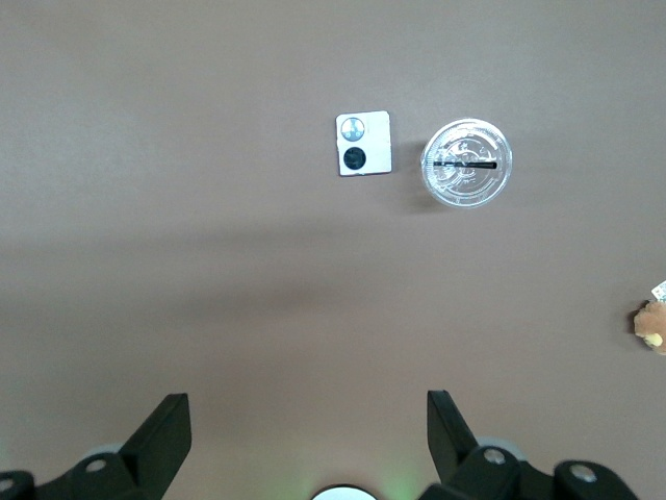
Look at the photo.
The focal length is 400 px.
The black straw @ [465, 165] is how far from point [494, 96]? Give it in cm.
18.0

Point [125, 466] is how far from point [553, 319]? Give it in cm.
64.2

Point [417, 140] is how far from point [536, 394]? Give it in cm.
44.5

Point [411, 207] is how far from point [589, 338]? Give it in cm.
34.5

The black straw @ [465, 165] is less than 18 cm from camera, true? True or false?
False.

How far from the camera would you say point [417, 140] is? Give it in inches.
22.5

